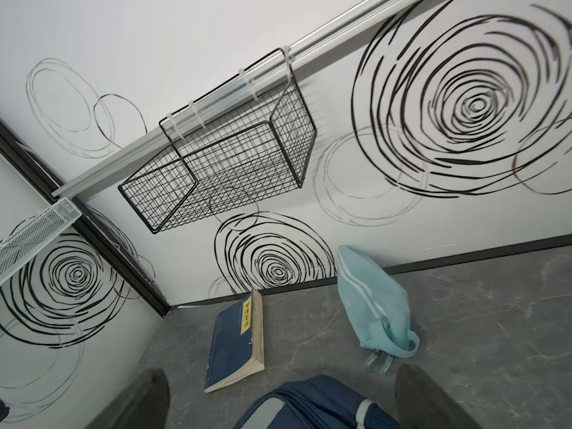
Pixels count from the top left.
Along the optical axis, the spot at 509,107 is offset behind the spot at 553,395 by 0.079 metres.
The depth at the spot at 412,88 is 0.436 metres.
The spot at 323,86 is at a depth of 0.465 metres.
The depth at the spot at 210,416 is 0.533 metres.
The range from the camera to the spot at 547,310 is 0.408 metres.
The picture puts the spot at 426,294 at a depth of 0.511 metres.
